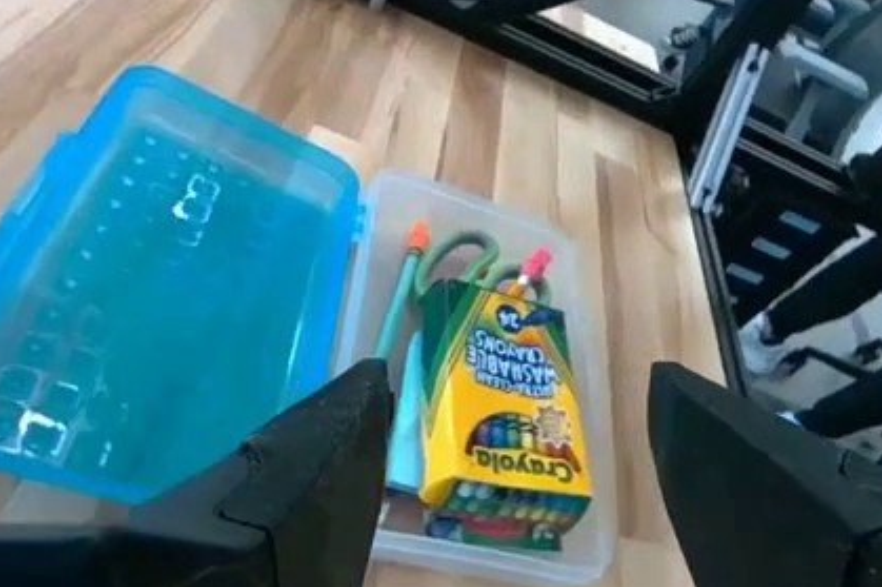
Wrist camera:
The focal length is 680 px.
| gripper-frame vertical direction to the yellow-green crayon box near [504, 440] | down |
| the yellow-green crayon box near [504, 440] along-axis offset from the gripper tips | 16.0 centimeters |
